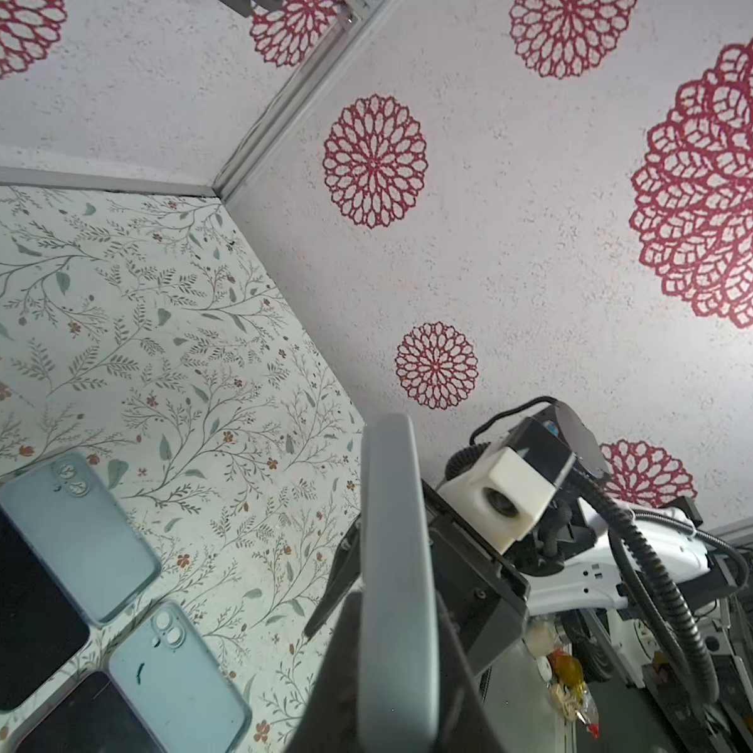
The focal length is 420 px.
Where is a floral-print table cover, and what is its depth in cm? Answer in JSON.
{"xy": [40, 322], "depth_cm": 45.8}
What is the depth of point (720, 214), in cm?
62.8
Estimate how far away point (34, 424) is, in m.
0.41
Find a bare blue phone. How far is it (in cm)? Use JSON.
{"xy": [65, 513], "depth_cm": 39.3}
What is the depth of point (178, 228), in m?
0.69
